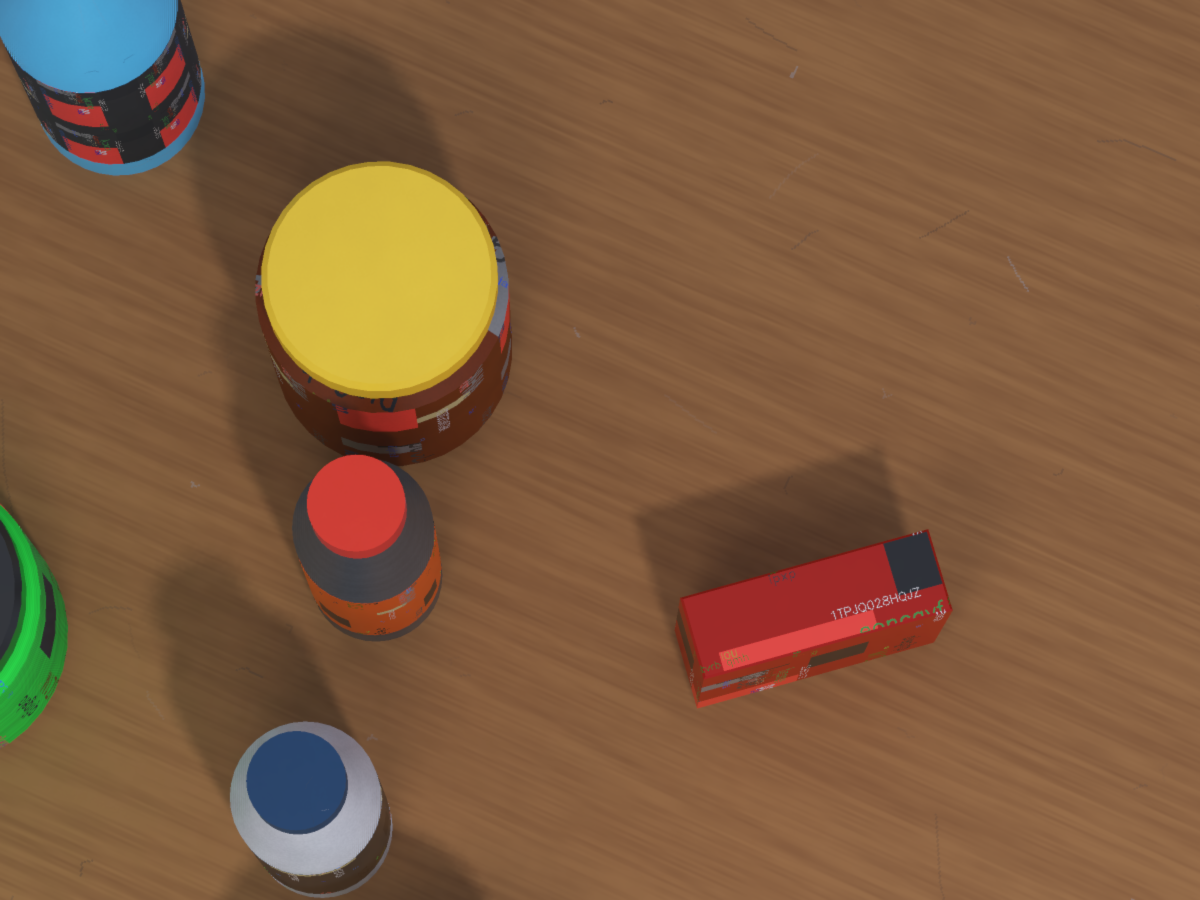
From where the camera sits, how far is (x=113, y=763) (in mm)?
1390

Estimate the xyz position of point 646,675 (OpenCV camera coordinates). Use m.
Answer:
(0.016, 0.076, 1.397)

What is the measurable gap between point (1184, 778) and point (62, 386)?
1.317 ft

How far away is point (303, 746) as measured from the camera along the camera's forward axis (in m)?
1.253

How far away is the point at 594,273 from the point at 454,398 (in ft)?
0.371

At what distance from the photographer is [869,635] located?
4.376 feet

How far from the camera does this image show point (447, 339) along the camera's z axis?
1.301m

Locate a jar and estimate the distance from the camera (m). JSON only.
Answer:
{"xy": [386, 312], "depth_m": 1.303}

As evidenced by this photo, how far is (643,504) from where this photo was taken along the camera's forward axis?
1.409m

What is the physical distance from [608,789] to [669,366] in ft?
0.479

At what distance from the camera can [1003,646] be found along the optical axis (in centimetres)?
140.0

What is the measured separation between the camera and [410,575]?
4.283 feet

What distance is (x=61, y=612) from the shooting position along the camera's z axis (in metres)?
1.378

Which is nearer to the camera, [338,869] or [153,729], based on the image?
[338,869]

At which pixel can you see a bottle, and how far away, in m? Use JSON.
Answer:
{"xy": [368, 548], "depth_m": 1.266}

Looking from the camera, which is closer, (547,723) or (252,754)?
(252,754)

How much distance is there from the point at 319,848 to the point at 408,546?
0.320 ft

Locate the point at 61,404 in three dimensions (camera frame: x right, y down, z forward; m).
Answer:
(-0.183, -0.015, 1.414)
